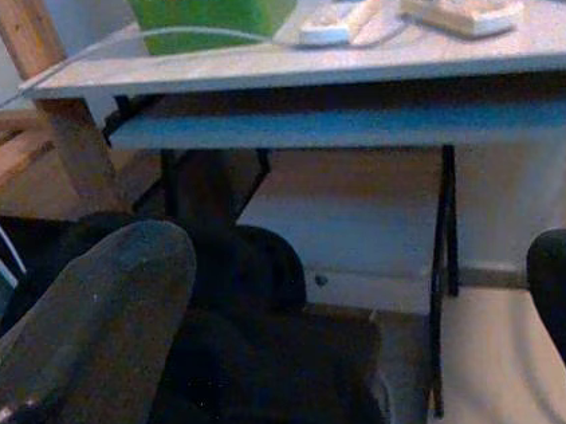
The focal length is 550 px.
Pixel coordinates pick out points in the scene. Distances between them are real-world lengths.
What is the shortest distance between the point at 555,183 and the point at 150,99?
0.660 metres

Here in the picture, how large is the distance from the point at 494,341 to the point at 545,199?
26.6cm

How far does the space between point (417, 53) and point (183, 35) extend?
24.9cm

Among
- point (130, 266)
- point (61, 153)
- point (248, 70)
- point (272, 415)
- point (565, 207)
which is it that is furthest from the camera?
point (565, 207)

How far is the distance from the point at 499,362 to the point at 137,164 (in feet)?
2.201

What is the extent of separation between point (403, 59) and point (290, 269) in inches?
10.12

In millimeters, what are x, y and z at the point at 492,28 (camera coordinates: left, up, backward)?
(-167, 146, -417)

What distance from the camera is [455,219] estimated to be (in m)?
0.953

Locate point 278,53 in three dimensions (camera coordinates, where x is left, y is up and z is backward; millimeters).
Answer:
(4, 147, -502)

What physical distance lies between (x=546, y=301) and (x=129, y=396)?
0.235 feet

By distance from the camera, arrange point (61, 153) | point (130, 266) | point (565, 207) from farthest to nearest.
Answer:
point (565, 207) → point (61, 153) → point (130, 266)

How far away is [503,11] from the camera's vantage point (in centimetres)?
41.6

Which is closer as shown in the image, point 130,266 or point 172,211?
point 130,266

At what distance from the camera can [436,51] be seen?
42.3cm

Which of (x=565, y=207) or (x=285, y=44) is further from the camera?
(x=565, y=207)

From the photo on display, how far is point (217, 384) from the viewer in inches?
15.02

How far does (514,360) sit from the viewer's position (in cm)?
90.7

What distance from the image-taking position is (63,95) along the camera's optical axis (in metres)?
0.558

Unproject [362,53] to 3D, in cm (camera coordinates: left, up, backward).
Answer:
(-6.8, 13.5, -45.6)

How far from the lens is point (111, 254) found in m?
0.082

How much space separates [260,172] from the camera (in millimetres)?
1019

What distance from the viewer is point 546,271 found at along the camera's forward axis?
9.5 cm

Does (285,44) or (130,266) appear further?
(285,44)
